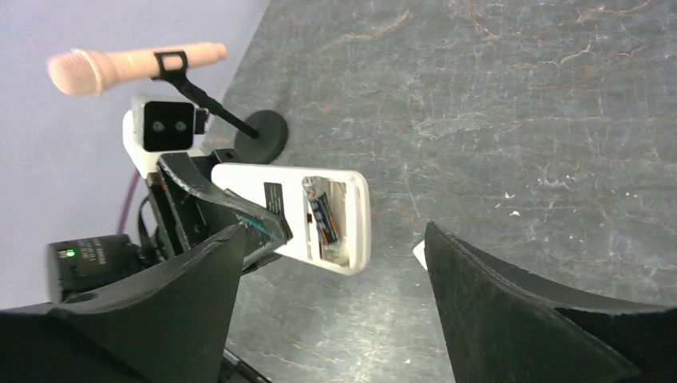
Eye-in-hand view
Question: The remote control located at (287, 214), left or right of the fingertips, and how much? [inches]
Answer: Left by 1.1 inches.

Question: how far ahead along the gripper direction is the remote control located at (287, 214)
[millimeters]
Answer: About 35 millimeters.

